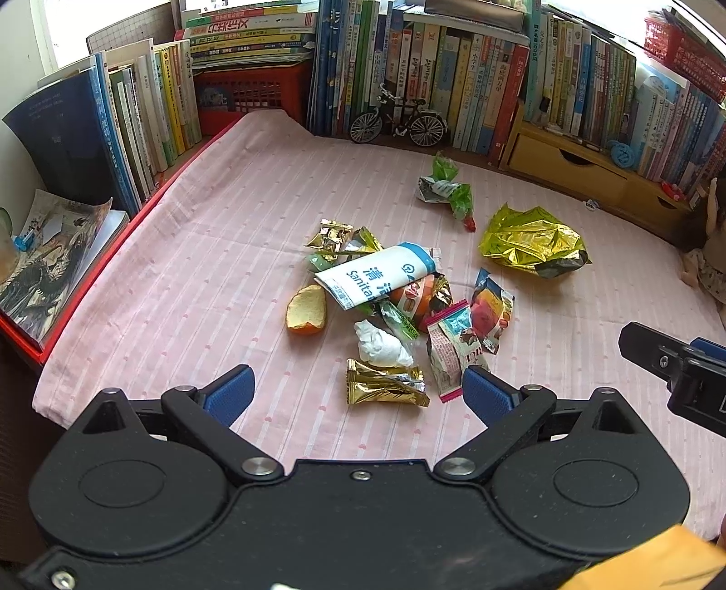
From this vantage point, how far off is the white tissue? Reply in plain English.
Depth: 0.304 m.
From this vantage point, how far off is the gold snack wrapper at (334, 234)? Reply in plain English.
Depth: 0.378 m.
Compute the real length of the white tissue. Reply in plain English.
Around 0.057 m long.
